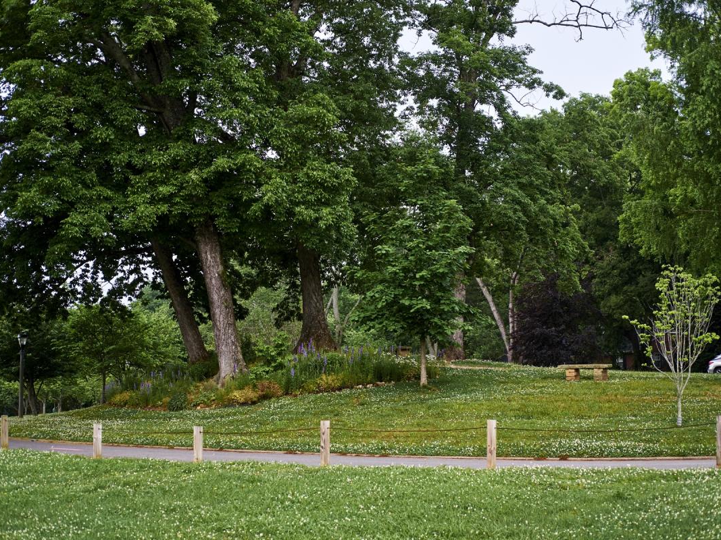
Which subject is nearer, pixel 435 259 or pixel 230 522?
pixel 230 522

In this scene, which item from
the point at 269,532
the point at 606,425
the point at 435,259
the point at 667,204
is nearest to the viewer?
the point at 269,532

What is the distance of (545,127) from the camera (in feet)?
120

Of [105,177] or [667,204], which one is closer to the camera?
[105,177]

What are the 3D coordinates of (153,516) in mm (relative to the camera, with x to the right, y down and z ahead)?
(-3223, 3849, 11638)

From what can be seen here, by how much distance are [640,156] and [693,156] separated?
24.8 ft

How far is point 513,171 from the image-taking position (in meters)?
34.1

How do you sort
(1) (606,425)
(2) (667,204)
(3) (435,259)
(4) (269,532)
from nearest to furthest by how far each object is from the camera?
(4) (269,532) < (1) (606,425) < (3) (435,259) < (2) (667,204)

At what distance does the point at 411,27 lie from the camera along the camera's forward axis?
123ft

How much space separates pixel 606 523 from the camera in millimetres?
10167

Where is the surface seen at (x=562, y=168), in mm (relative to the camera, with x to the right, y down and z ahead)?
(11397, -5737, 42192)

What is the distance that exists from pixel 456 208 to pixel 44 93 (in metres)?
15.4

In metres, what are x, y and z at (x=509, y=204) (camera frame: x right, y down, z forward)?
(6.46, -2.82, 32.33)

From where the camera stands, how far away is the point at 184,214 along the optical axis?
28.9m

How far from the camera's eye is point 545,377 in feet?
103

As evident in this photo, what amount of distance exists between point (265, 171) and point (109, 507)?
16674mm

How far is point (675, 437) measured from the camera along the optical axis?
58.9ft

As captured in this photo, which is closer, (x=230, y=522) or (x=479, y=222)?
(x=230, y=522)

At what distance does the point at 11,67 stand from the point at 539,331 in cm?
3659

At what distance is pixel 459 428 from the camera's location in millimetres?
19149

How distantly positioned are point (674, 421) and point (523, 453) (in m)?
5.33

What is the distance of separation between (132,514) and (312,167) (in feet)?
59.5

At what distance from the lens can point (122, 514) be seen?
11848 millimetres
